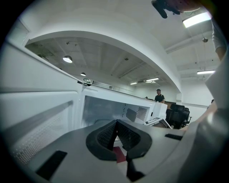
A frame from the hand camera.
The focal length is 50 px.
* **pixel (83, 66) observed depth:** 4.21 metres
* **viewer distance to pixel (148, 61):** 1.25 metres
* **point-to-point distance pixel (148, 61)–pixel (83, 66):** 5.01 metres
